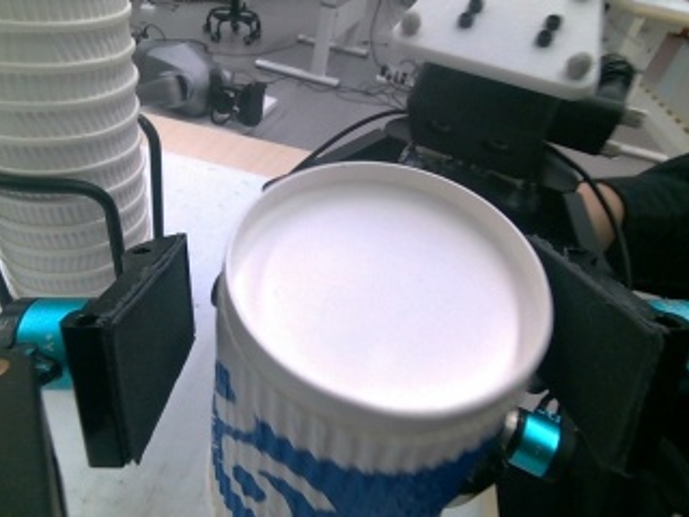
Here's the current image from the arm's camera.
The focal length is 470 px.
From the lens, the surface at (659, 132) is about 9 ft away.
From the lens, the surface at (192, 117) is about 6 ft away.
From the lens, the surface at (259, 110) is about 6 ft away.
From the lens, the surface at (324, 59) is about 9 ft away.
From the lens, the surface at (616, 169) is about 8 ft away.
Checking the surface at (205, 464) against the surface at (173, 194), the farther from the camera turns out to be the surface at (173, 194).
